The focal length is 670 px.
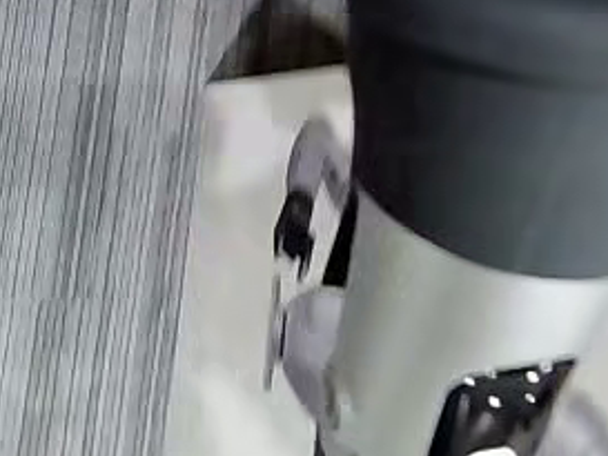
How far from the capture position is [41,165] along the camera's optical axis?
575mm

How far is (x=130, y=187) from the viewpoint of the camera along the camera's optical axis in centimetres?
61.5

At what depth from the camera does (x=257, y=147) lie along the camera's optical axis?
59.9 centimetres

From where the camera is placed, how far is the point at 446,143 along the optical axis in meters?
0.06

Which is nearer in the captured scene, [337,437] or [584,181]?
[584,181]

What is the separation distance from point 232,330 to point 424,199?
56.4 centimetres

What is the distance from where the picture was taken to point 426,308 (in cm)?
7.4

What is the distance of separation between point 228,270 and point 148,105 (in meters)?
0.17

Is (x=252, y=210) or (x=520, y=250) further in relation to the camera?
(x=252, y=210)

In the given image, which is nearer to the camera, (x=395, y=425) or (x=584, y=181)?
(x=584, y=181)

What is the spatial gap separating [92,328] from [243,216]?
0.550 ft

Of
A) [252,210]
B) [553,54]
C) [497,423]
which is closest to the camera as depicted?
[553,54]

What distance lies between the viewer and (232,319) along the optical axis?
61.9 cm

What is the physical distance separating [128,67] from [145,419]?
32.7 centimetres

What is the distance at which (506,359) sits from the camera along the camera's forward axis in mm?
74

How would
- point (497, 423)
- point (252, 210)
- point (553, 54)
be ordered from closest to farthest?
1. point (553, 54)
2. point (497, 423)
3. point (252, 210)

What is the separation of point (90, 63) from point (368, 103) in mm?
571

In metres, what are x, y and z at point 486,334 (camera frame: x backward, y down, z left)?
(-0.072, 0.011, -0.019)

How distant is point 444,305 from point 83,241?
0.57 metres

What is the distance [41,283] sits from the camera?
590 mm

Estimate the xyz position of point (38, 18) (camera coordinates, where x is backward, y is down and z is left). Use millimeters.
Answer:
(-558, -182, 229)

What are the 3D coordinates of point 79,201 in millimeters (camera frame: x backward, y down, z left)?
(-594, -25, 199)

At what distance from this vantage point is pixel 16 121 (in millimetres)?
559
